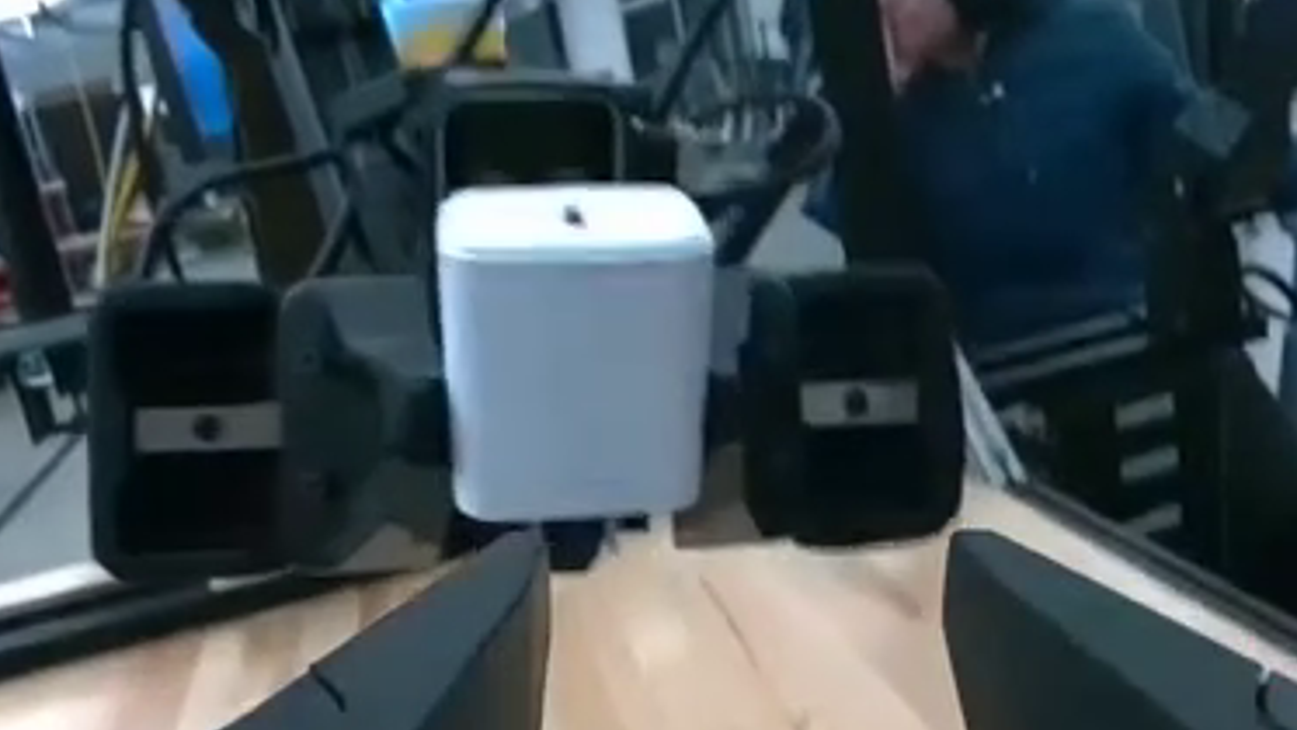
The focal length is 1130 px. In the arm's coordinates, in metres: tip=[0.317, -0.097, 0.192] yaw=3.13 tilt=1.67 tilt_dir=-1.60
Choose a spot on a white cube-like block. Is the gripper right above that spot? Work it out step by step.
White cube-like block: pixel (568, 262)
Spot straight below the gripper: below the image
Error right in the image: about -0.018 m
Error up in the image: about 0.045 m
Image right, in the arm's axes = (cos(yaw), sin(yaw)) = (cos(3.13), sin(3.13)) = (-1.000, 0.012)
Image up, in the arm's axes = (-sin(yaw), cos(yaw)) = (-0.012, -1.000)
Move = error right * image right + error up * image up = -0.018 * (-1.000, 0.012) + 0.045 * (-0.012, -1.000) = (0.017, -0.045) m
New position = tip + move = (0.317, -0.097) + (0.017, -0.045) = (0.334, -0.142) m
Distance to move = sqrt(0.017^2 + (-0.045)^2) = 0.048 m
Lined up (within 0.02 m)? 0.048 >= 0.02, so no
